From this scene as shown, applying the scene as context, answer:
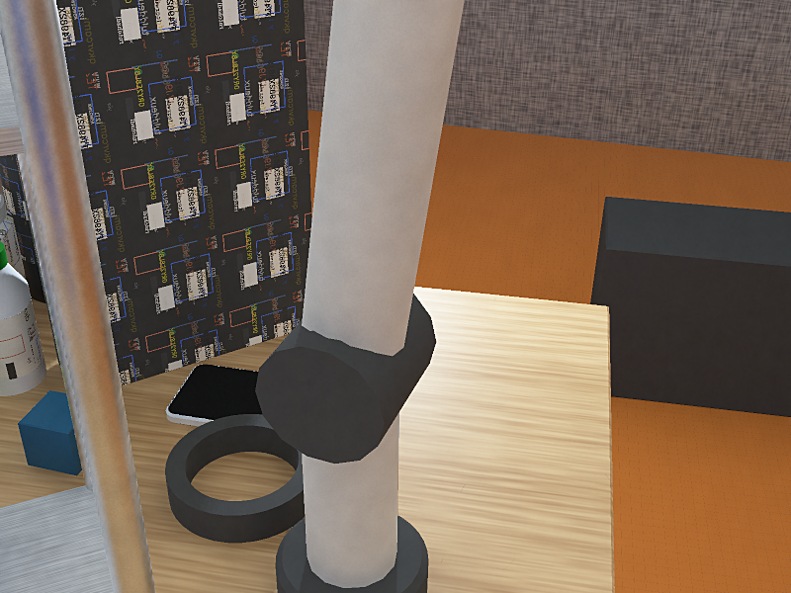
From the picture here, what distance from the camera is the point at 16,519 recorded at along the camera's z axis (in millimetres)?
623

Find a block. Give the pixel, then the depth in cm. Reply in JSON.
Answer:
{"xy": [50, 435], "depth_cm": 65.8}

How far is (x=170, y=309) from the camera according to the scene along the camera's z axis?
2.469ft

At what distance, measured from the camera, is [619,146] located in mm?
2922

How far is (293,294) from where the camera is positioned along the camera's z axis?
80.9cm

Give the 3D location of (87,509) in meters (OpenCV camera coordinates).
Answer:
(-0.201, 0.139, 0.632)

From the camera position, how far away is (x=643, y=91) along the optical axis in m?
2.844

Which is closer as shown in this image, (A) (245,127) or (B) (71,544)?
(B) (71,544)

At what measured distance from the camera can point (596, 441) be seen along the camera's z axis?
0.712 meters

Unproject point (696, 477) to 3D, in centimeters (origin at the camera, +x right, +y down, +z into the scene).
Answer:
(52.0, 31.4, 167.7)

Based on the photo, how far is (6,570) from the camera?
587mm

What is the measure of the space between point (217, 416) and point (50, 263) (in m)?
0.358

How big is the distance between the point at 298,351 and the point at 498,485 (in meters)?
0.266

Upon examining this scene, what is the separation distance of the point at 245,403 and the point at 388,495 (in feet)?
0.773

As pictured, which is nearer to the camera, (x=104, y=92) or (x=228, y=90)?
(x=104, y=92)

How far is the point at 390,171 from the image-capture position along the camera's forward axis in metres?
0.407

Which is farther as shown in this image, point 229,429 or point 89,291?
point 229,429

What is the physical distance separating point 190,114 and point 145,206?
0.074 m
